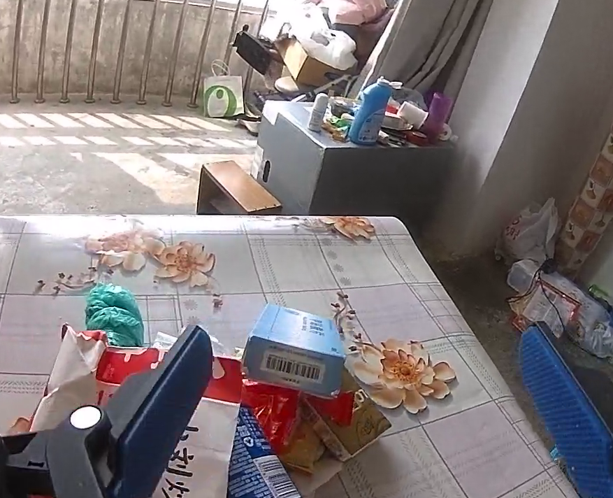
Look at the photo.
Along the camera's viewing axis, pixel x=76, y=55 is 1868 millimetres out.
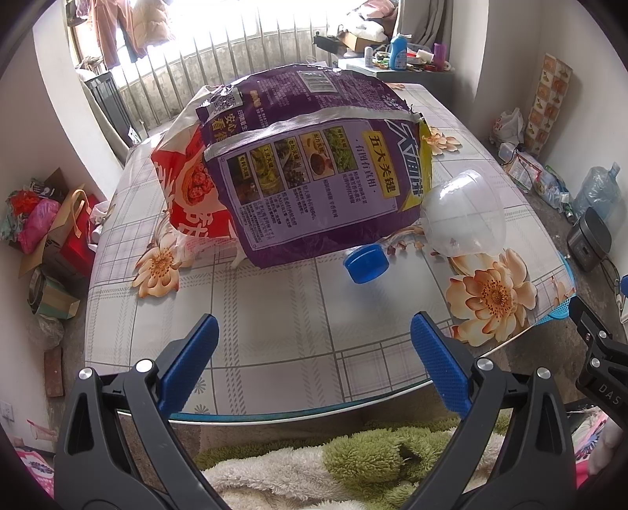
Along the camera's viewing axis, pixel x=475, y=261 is 196 millimetres out.
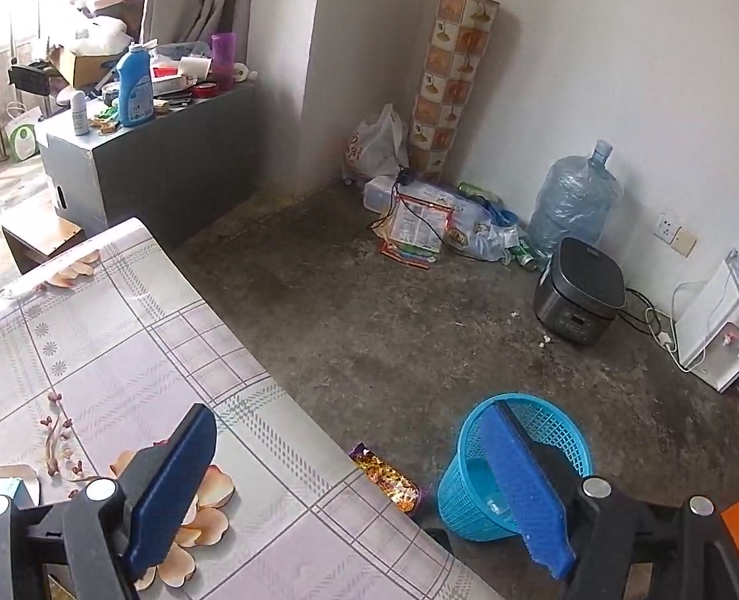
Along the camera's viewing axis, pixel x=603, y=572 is 50 millimetres out.
